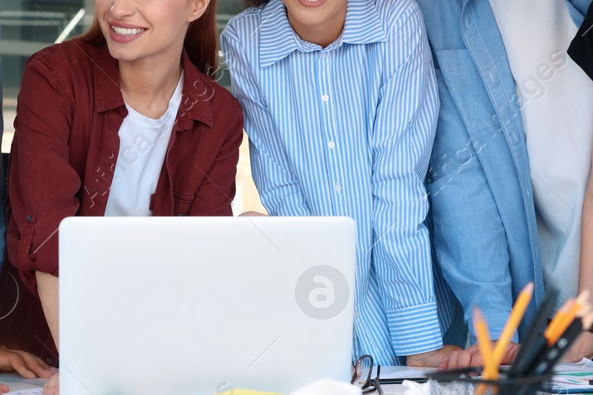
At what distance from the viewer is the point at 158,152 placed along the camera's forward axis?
2.24 m

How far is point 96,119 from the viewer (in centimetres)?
218

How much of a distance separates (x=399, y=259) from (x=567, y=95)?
0.57 meters

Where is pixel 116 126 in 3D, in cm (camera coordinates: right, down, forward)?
(-40, -16, 221)

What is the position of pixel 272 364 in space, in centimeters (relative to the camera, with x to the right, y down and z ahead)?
(-3, 22, 134)

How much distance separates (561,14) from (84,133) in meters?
1.16

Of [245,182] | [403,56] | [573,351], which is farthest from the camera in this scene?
[245,182]

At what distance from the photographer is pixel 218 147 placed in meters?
2.25

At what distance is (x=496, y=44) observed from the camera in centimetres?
245

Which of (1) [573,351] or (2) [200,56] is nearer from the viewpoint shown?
(1) [573,351]

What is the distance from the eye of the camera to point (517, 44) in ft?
8.09

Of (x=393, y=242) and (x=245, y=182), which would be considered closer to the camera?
(x=393, y=242)

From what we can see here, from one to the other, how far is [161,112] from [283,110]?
28cm

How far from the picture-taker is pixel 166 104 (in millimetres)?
2306

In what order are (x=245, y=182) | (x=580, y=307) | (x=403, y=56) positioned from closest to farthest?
(x=580, y=307), (x=403, y=56), (x=245, y=182)

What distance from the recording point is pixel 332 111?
2350mm

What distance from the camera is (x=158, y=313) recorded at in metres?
1.31

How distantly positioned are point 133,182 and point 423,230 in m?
0.64

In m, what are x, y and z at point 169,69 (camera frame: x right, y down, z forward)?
(-0.30, -0.30, 2.32)

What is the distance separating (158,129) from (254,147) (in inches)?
10.3

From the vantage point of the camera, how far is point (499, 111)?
7.89 feet

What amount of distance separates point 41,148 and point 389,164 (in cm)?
78

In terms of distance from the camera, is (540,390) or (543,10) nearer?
(540,390)
